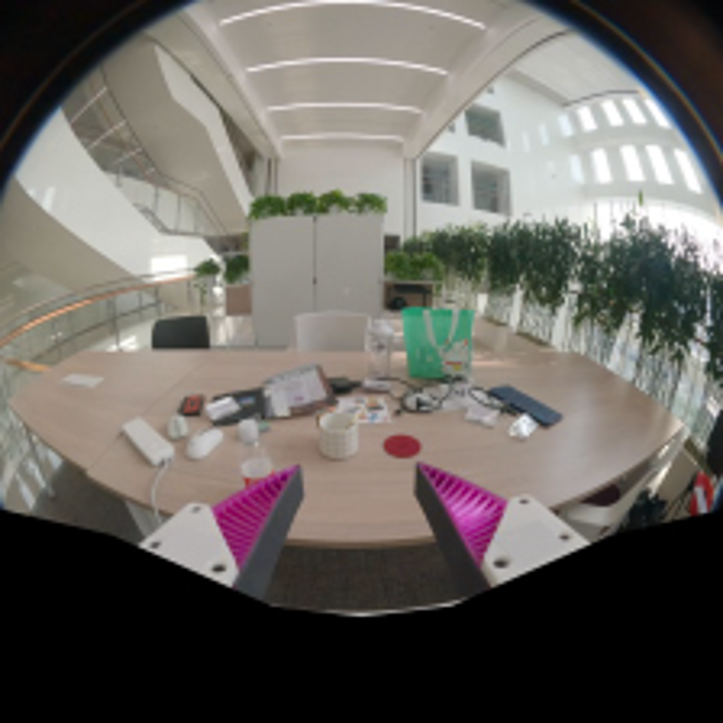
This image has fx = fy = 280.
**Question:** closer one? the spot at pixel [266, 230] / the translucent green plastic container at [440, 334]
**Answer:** translucent green plastic container at [440, 334]

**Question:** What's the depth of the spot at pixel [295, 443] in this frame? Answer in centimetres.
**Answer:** 63.4

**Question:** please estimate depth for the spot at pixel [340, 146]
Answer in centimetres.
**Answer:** 628.8

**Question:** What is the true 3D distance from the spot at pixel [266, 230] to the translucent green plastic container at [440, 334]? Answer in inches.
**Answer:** 107.7

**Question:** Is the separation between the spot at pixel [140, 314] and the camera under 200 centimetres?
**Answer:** No.

